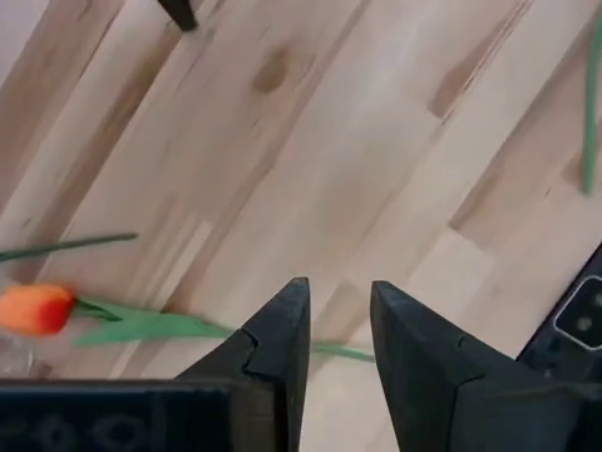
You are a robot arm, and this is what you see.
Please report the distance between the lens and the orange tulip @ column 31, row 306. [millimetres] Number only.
264
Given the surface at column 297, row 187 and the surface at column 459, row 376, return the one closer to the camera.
surface at column 459, row 376
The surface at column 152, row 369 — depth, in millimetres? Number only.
292
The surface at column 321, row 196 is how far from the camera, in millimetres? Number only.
279
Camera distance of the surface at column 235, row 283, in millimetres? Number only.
285
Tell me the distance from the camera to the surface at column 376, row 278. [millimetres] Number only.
282
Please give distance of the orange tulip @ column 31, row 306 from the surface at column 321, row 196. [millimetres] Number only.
203
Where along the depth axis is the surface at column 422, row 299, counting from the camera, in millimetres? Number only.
282
